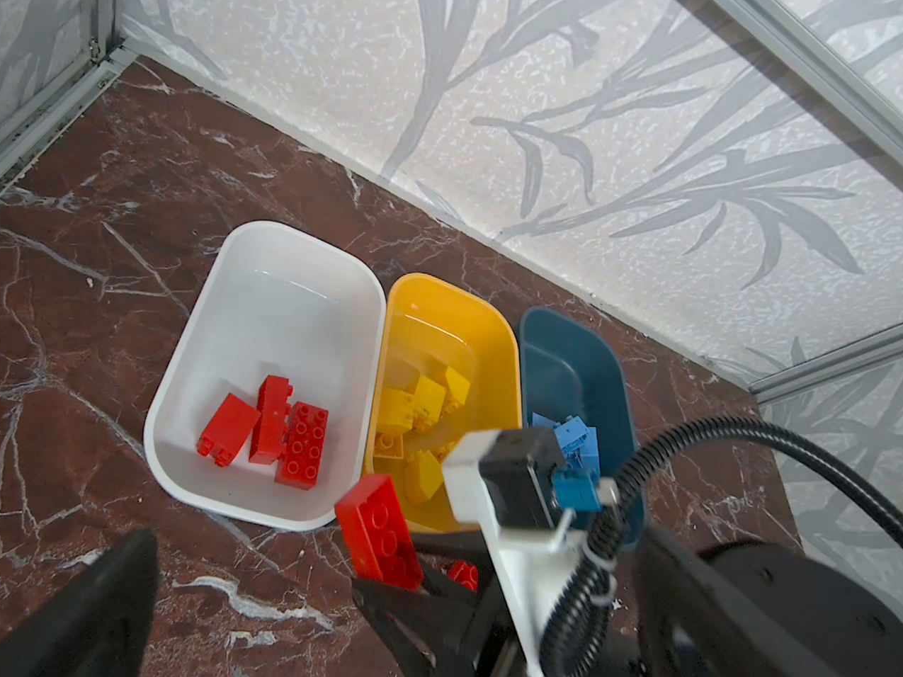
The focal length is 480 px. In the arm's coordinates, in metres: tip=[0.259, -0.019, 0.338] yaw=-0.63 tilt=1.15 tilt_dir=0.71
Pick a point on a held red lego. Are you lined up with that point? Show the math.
Held red lego: at (379, 535)
Where the gripper would land, going straight down: (172, 633)
Error right in the picture ≈ 0.080 m
Error up in the picture ≈ 0.038 m
Picture right, in the arm's axes = (cos(yaw), sin(yaw)) = (cos(-0.63), sin(-0.63)) = (0.808, -0.589)
Picture up, in the arm's axes = (-sin(yaw), cos(yaw)) = (0.589, 0.808)
Move = error right * picture right + error up * picture up = 0.080 * (0.808, -0.589) + 0.038 * (0.589, 0.808) = (0.087, -0.016) m
New position = tip + move = (0.259, -0.019) + (0.087, -0.016) = (0.346, -0.035) m
Distance to move = sqrt(0.087^2 + (-0.016)^2) = 0.088 m
Lined up (within 0.02 m)? 0.088 >= 0.02, so no
